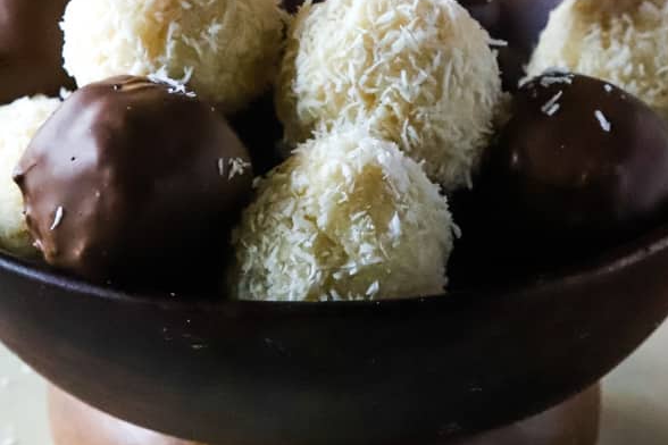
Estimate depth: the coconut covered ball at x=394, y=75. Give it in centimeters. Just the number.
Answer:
37.9
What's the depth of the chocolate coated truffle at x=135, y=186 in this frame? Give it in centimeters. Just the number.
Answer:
35.4
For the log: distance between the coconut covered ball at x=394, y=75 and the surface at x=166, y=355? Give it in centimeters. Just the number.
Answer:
5.8
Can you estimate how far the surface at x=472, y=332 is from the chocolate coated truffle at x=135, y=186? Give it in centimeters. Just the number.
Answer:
5.5
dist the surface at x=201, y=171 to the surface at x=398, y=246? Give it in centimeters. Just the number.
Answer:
3.2
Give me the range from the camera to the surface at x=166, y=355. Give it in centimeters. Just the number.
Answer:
35.4
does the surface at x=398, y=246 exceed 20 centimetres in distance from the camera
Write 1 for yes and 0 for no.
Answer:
1
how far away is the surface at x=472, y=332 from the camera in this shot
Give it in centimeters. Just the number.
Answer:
35.6
